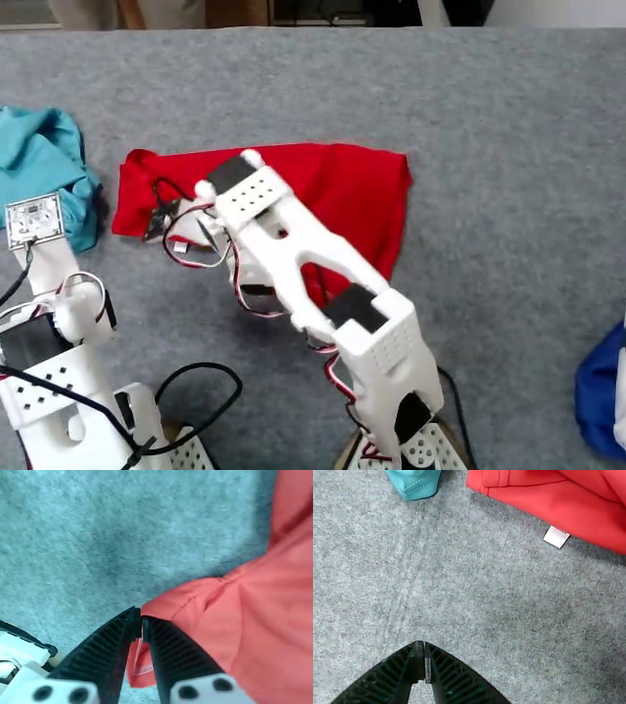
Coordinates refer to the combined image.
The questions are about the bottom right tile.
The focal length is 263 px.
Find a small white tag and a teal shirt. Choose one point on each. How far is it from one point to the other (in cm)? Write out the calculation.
Small white tag: at (555, 536), depth ≈ 19.5 cm
Teal shirt: at (414, 481), depth ≈ 18.2 cm
Gap in the image plane ≈ 10.9 cm
Depth gap = 19.5 − 18.2 = 1.3 cm
Total distance = √(gap in the image plane² + depth gap²) = √(10.9² + 1.3²) = 11.0 cm
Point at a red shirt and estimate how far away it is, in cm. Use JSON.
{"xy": [556, 499], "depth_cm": 17.8}
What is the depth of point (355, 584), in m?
0.208
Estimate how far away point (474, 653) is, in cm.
20.3
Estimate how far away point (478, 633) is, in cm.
20.2
